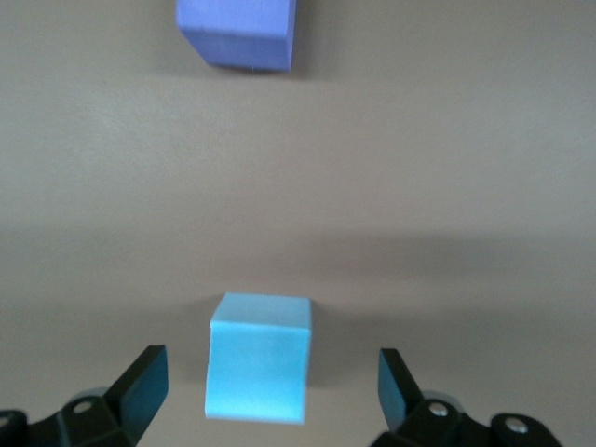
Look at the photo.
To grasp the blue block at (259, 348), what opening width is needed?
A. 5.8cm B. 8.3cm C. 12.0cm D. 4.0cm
A.
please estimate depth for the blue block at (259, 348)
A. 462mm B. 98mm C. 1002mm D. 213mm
D.
